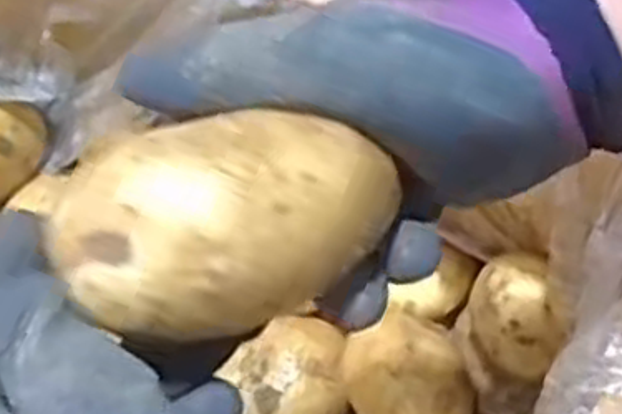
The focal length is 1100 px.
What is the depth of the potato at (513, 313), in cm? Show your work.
Edges: (515, 256), (515, 383)
True size: about 6.9 cm
Apparent size = 383 - 256 = 127 px
Depth = focal length * true size / apparent size = 1100 * 6.9 / 127 = 59.8 cm
